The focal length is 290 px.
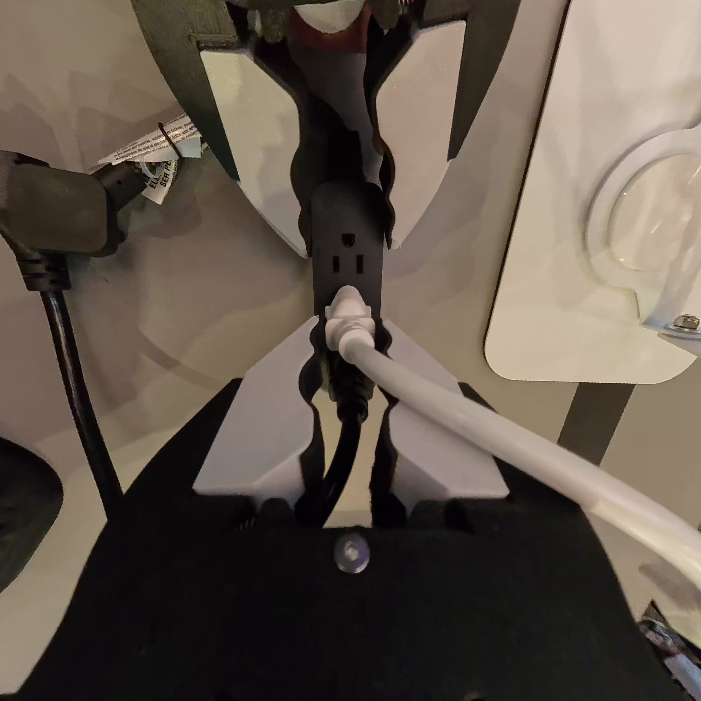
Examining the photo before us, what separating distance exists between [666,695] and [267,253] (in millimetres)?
196

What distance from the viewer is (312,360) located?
0.10 m

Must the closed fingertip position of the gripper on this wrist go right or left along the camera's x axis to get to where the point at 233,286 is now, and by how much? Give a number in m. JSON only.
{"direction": "left", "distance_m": 0.073}

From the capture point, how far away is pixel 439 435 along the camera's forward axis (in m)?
0.08

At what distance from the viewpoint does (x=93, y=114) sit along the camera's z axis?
0.15 metres

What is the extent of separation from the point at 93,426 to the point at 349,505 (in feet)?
0.63

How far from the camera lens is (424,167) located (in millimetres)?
116

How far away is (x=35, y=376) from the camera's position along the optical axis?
0.631ft

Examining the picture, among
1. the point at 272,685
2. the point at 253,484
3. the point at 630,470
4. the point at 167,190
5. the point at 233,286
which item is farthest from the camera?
the point at 630,470

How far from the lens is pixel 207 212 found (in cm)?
16.6

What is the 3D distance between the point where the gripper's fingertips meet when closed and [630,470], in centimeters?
30.1

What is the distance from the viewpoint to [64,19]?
13.4 cm

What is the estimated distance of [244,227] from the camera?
0.560 feet

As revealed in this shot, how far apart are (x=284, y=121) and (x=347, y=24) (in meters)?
0.04

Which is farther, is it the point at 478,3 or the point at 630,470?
the point at 630,470

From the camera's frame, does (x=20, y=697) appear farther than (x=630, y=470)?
No

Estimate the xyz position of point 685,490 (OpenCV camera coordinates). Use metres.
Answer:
(0.317, 0.132, 0.278)

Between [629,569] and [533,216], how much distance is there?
39.4cm

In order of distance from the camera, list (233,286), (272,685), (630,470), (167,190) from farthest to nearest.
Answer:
(630,470), (233,286), (167,190), (272,685)

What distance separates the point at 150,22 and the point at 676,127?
253 mm

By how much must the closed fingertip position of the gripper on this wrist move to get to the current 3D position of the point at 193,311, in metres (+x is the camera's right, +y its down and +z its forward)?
(-0.100, -0.010, 0.033)

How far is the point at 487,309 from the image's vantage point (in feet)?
0.66

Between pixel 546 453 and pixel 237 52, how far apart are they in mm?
132

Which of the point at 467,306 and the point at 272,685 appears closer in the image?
the point at 272,685

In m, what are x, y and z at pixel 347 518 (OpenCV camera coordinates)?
(-0.003, 0.148, 0.259)

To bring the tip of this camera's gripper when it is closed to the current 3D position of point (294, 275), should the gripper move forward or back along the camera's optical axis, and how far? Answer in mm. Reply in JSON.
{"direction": "forward", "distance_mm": 30}

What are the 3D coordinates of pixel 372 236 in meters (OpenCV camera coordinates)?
(0.011, -0.060, 0.155)
